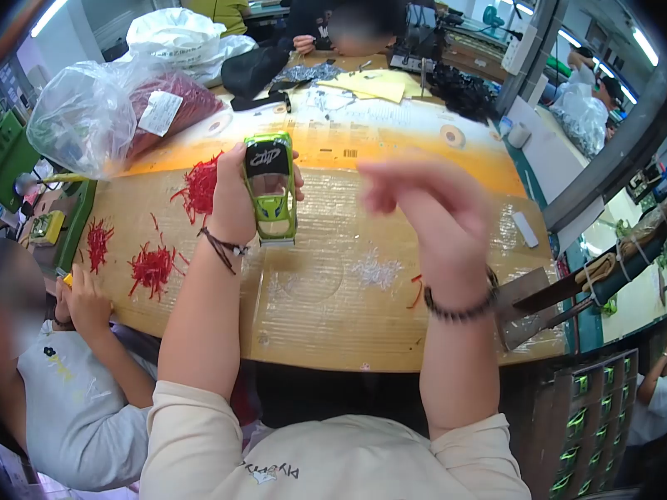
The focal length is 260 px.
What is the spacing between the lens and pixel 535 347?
0.965 feet

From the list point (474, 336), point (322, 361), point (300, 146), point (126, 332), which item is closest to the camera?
point (474, 336)

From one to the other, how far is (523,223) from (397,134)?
30.6cm

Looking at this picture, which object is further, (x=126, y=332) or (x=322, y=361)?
(x=126, y=332)

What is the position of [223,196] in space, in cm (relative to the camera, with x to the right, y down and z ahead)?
(-10.7, -5.3, 23.1)

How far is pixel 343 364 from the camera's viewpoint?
30.2cm

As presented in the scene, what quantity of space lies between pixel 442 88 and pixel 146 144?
0.741 m

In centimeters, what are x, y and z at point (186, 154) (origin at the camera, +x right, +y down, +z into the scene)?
(-31.2, -20.7, 45.5)

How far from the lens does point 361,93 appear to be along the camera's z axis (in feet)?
1.736

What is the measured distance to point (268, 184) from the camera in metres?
0.300

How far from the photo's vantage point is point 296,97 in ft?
1.715

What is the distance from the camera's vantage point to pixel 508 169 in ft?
1.501

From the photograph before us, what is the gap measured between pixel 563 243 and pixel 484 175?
8.88 inches

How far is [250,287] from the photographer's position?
341mm

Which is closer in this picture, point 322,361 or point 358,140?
point 322,361

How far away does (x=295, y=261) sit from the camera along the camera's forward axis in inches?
14.05

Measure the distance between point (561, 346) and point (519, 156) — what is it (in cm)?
45.0

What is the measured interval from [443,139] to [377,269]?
344mm

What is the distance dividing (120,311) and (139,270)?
0.086 metres

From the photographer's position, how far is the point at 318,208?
0.393 metres

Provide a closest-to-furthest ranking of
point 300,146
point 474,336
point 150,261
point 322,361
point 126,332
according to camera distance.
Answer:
point 474,336 → point 322,361 → point 150,261 → point 300,146 → point 126,332

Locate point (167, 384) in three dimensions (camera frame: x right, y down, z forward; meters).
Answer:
(-0.204, 0.164, 0.234)

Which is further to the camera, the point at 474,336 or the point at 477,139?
the point at 477,139
